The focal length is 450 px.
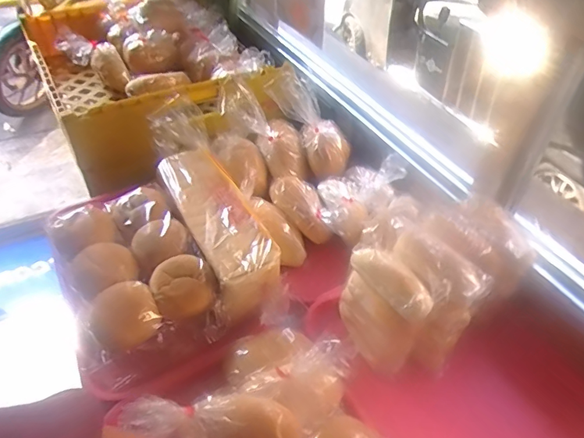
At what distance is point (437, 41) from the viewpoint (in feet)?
6.963

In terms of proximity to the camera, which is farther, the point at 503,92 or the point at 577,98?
the point at 503,92

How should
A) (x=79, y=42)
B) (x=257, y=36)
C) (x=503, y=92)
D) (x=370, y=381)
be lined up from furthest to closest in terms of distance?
1. (x=503, y=92)
2. (x=257, y=36)
3. (x=79, y=42)
4. (x=370, y=381)

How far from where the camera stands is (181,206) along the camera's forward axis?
72.5 centimetres

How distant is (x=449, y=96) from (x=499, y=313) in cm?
187.7

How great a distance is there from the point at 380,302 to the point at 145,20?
900mm

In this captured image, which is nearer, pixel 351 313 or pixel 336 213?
pixel 351 313

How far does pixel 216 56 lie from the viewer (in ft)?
3.304

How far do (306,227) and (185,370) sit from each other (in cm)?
29.3

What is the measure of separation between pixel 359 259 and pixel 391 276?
0.055 metres

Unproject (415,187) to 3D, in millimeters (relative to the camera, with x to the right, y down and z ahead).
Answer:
(222, -56, 801)

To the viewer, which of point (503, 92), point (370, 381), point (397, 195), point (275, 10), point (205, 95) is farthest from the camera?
point (503, 92)

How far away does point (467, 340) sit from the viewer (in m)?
0.663

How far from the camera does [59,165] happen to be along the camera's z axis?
81.05 inches

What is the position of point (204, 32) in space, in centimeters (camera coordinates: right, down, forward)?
(-21.4, -45.6, 110.0)

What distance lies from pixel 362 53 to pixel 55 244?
241.9 centimetres

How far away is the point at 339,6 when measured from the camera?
8.481ft

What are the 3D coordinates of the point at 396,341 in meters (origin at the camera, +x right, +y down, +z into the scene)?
(0.139, 0.163, 0.600)

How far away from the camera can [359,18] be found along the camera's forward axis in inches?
97.99

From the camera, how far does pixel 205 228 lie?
0.686 meters

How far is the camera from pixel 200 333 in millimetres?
615

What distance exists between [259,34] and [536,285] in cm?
110.5

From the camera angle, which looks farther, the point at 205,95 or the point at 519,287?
the point at 205,95
